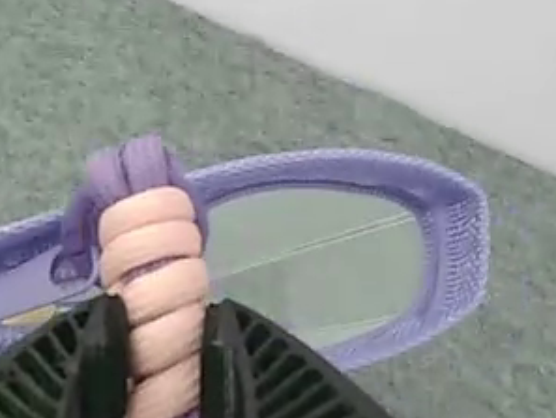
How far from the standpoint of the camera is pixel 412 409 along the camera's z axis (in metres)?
0.386

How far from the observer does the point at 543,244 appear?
19.30 inches

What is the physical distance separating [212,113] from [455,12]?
0.152m

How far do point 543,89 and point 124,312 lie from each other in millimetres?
424

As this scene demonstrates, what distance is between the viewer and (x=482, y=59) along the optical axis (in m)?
0.505

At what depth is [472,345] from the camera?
16.70 inches

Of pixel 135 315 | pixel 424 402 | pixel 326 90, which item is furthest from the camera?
pixel 326 90

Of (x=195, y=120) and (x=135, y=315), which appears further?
(x=195, y=120)

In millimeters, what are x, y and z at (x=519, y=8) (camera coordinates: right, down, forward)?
(133, -111, 479)

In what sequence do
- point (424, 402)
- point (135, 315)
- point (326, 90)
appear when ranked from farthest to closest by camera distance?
point (326, 90), point (424, 402), point (135, 315)

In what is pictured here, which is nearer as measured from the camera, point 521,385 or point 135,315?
point 135,315

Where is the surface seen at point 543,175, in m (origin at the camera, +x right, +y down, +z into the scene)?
(0.159, -0.021, 0.530)

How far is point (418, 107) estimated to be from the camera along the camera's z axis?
524 millimetres

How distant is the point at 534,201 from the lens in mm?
511

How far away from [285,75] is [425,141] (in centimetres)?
9.1

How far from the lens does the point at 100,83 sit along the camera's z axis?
0.438m

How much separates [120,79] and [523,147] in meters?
0.254

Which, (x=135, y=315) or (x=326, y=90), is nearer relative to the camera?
(x=135, y=315)

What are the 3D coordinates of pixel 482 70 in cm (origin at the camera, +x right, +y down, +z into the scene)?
(11.9, -8.2, 50.9)

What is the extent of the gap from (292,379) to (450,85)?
0.428 m

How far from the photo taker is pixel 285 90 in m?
0.491

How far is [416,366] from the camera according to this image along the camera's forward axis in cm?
40.2

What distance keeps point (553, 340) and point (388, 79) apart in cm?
17.4
